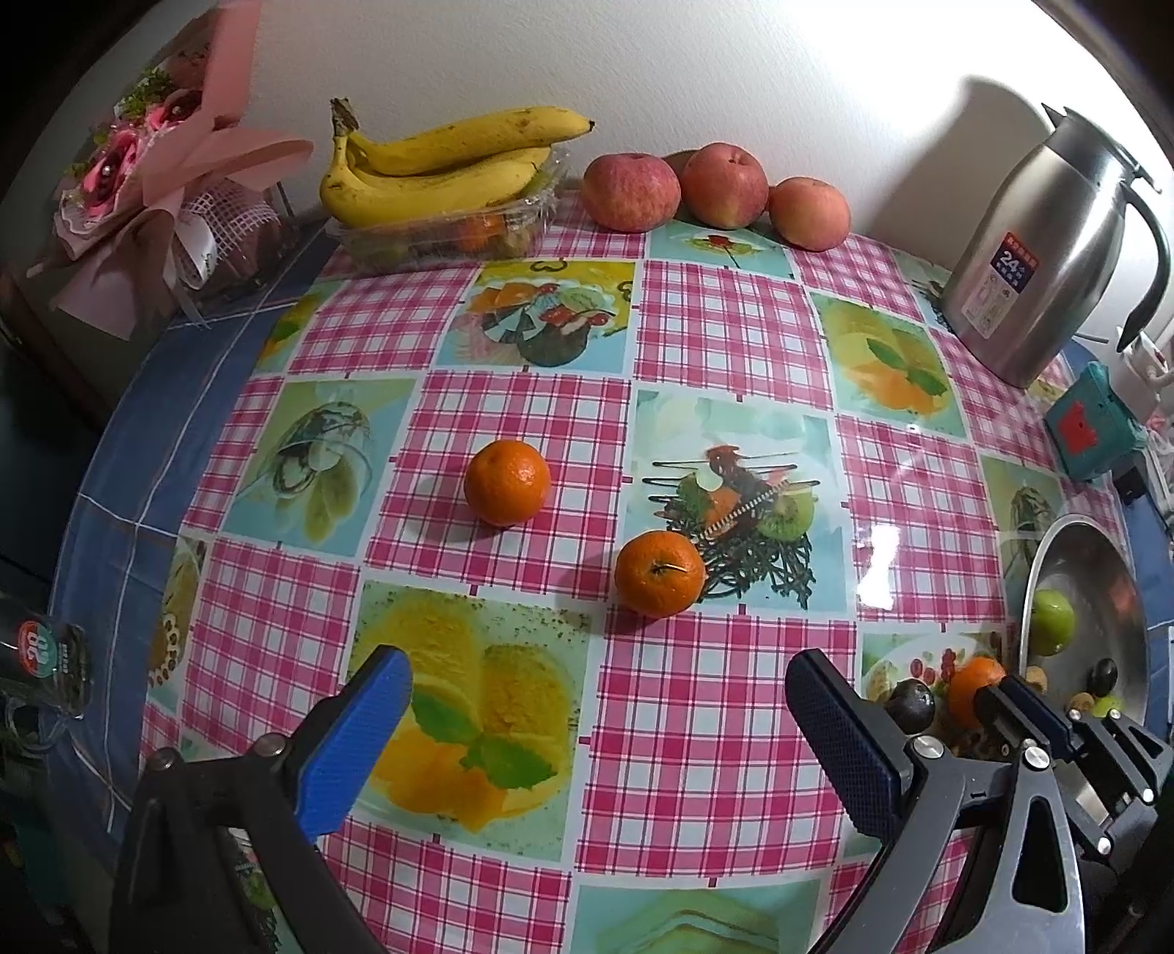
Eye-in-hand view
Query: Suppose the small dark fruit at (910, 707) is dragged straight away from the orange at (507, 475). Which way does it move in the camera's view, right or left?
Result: Right
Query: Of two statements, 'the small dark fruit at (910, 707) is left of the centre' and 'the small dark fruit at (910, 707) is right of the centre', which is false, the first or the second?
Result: The first
